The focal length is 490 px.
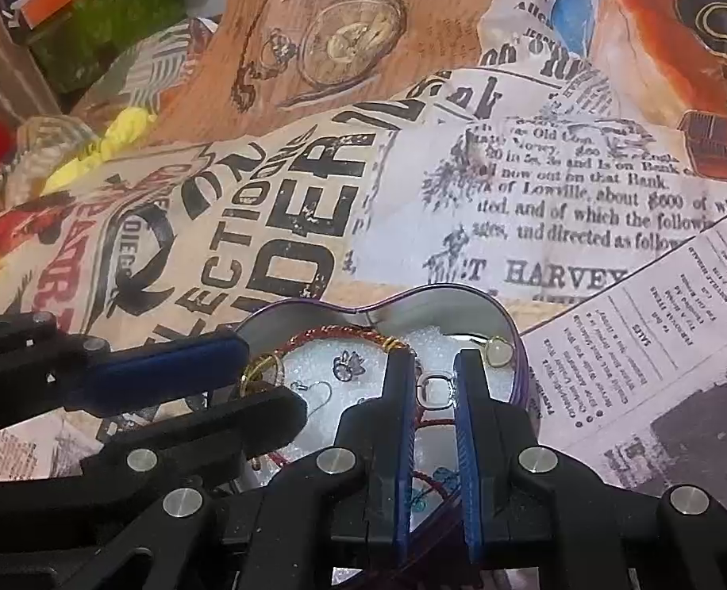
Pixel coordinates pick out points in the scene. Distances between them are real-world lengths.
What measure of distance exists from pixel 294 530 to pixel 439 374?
0.09 metres

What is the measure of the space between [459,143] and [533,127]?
0.04 m

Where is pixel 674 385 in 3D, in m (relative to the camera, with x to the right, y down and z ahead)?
(0.100, 0.032, 0.135)

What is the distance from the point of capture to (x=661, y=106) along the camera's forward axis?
1.105 feet

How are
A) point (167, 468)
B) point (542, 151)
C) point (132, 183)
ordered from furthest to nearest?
point (132, 183), point (542, 151), point (167, 468)

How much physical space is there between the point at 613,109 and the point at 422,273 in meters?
0.21

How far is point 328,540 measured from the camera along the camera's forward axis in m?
0.07

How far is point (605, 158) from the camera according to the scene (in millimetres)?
197

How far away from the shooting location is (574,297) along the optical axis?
0.17 metres

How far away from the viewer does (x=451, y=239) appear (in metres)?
0.20

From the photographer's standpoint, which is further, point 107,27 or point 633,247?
point 107,27

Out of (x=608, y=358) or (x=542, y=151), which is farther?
(x=542, y=151)

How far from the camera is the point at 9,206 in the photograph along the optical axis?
0.73 m

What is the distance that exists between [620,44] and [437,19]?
178mm

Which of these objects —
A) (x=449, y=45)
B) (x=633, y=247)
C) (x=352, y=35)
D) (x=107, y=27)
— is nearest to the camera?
(x=633, y=247)

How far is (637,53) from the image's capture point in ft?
1.20

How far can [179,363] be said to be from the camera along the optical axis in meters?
0.14

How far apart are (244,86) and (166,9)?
51.93 inches

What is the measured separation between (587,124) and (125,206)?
294 millimetres

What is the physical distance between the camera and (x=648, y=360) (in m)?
0.14

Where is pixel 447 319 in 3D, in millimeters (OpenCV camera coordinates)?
(26, 8, 154)

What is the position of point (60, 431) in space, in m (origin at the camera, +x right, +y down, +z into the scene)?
(-0.136, 0.063, 0.183)
